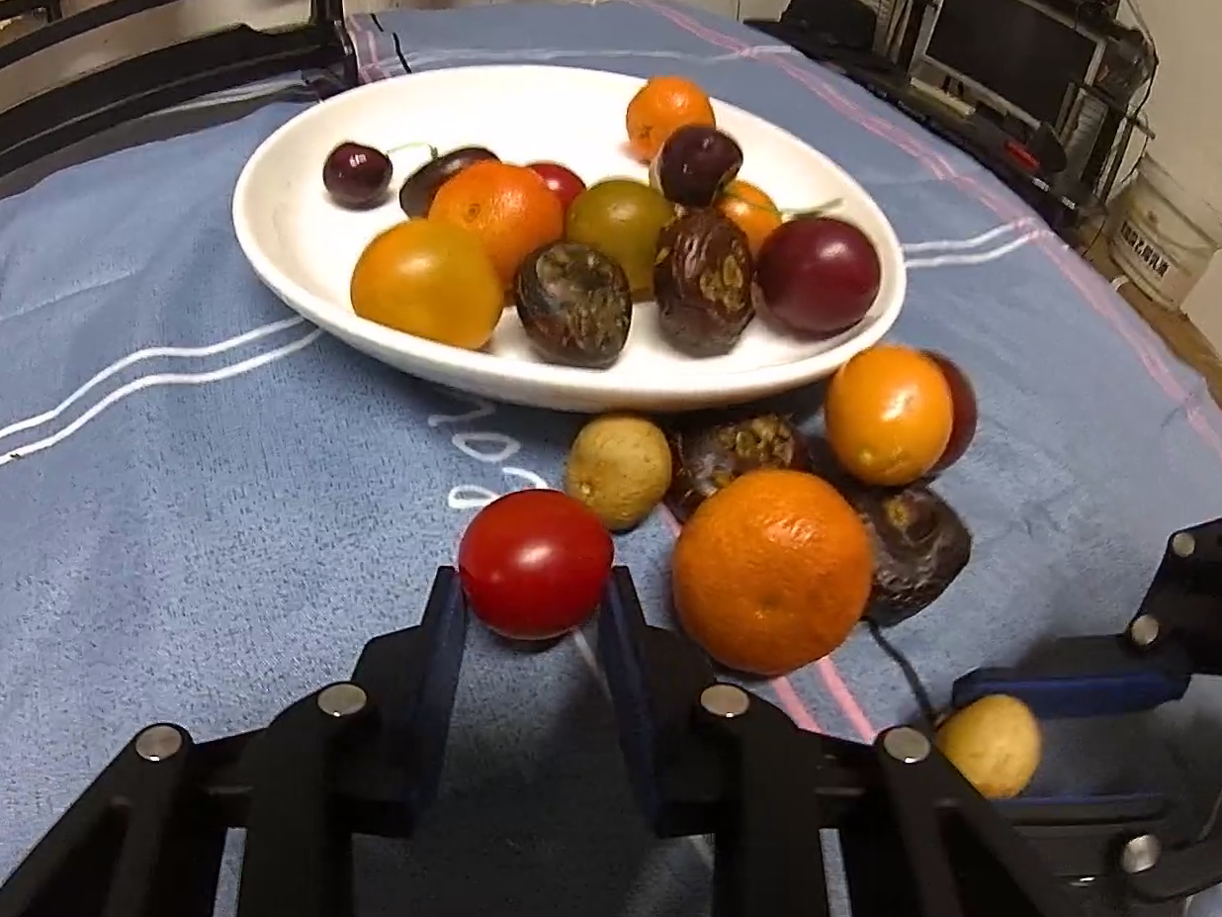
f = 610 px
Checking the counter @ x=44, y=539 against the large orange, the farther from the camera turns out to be the counter.
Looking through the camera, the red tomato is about 108 mm away.
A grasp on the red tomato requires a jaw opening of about 29 mm.
